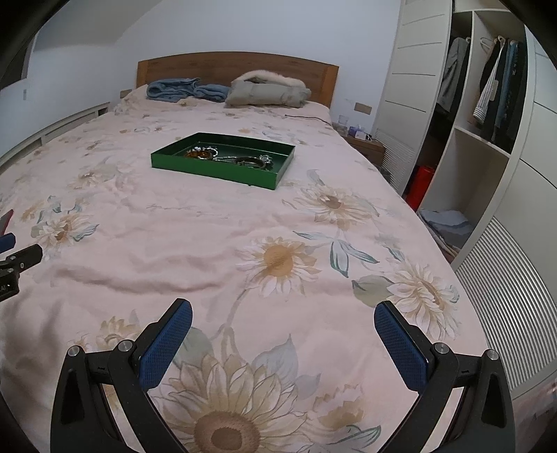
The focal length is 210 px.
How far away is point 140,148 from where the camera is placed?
492mm

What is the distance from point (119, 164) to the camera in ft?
1.307

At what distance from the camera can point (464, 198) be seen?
1.145 m

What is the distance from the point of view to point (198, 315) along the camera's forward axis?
185 millimetres

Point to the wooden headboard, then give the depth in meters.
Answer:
[237,68], 1.368 meters

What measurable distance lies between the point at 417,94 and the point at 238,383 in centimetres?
178.9

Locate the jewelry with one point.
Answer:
[226,158]

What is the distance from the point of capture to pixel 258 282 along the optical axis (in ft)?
0.731

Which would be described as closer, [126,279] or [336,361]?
[336,361]

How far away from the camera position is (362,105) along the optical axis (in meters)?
1.635

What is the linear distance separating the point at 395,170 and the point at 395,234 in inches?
54.53

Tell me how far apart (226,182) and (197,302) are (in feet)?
0.839

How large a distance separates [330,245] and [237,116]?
1029mm

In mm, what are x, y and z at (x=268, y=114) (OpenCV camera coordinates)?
(-89, -751, 1162)

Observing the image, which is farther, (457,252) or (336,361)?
(457,252)

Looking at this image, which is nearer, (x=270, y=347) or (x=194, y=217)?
(x=270, y=347)

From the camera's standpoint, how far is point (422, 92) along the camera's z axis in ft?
3.295

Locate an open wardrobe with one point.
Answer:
(487,105)

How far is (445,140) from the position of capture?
3.517 ft

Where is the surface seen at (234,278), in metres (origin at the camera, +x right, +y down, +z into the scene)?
(-0.051, 0.044, 0.223)
